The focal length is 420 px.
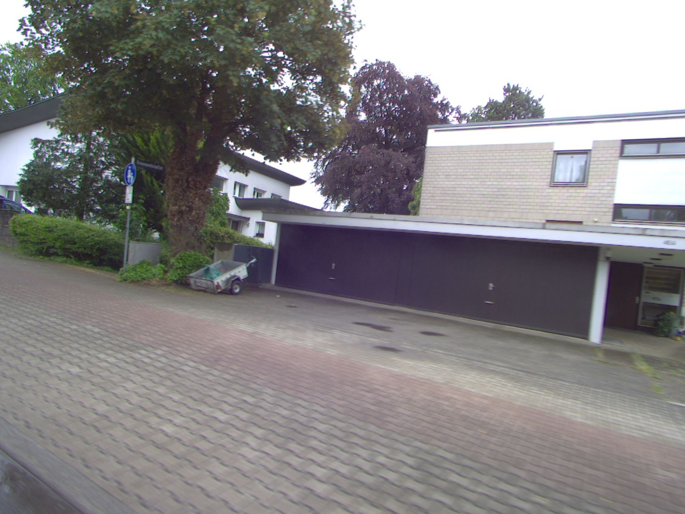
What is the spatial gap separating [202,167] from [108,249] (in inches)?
198

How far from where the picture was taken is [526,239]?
10382 mm

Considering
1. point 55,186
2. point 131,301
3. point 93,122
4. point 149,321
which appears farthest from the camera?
point 55,186

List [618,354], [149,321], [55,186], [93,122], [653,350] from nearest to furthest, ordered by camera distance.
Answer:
[149,321] → [618,354] → [653,350] → [93,122] → [55,186]

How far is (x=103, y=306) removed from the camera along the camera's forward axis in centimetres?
749

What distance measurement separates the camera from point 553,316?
34.3 ft

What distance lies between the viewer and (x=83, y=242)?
14.2 metres

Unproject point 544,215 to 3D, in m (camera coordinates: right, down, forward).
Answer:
(7.64, -1.50, 15.77)

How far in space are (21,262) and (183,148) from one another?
568cm

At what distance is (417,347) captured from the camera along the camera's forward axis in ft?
23.2

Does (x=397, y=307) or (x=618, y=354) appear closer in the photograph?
(x=618, y=354)

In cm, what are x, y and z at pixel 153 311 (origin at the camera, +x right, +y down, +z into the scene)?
(-338, 94, 765)

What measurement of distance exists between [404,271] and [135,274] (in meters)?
7.51

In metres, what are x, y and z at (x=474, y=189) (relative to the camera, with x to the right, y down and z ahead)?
(5.43, -2.67, 17.26)

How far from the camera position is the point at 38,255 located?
14656 mm

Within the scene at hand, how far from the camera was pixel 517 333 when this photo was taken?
10.1 m

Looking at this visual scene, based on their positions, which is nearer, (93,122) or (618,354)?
(618,354)

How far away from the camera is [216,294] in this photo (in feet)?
36.8

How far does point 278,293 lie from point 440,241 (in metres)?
5.20

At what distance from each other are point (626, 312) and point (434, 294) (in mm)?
7458

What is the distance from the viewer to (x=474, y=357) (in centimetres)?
680

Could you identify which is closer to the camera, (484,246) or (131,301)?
(131,301)

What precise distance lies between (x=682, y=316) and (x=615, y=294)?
1.97 meters
